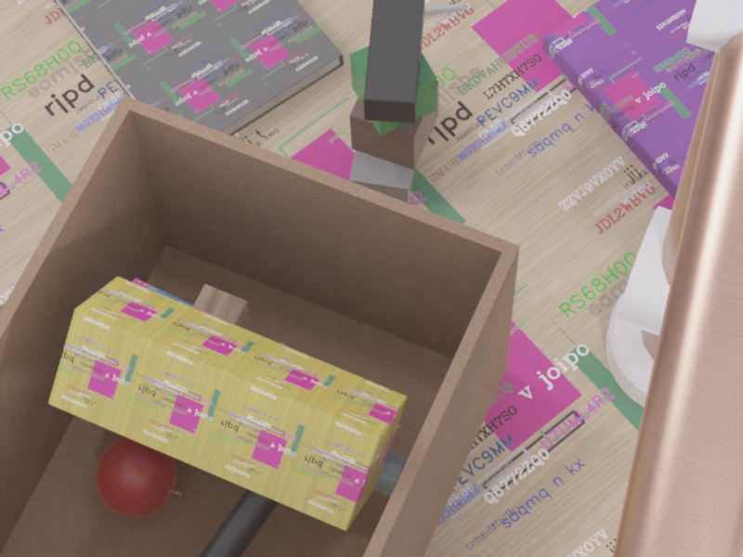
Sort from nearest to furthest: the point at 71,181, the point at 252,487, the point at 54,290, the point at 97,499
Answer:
the point at 252,487
the point at 54,290
the point at 97,499
the point at 71,181

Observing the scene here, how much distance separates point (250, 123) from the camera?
158.8 centimetres

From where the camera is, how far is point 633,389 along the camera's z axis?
1457mm

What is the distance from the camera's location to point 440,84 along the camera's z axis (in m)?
1.601

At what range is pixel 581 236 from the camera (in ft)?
5.047

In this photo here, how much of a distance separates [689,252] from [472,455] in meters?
0.459

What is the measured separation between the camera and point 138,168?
55.42 inches

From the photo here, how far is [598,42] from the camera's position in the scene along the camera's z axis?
1589 mm

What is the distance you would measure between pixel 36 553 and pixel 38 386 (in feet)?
0.461

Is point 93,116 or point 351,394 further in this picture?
point 93,116

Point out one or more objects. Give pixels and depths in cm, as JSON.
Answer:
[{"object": "block", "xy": [394, 60], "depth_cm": 142.3}]

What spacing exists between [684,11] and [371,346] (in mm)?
395

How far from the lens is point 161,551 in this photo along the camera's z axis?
1.431 metres

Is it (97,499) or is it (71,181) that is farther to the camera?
(71,181)

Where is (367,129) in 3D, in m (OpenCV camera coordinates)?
(-0.003, -0.117, 1.506)

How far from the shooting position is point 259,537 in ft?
4.706

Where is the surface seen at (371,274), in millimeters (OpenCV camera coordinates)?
(0, -3, 1415)

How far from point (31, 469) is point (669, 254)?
19.59 inches
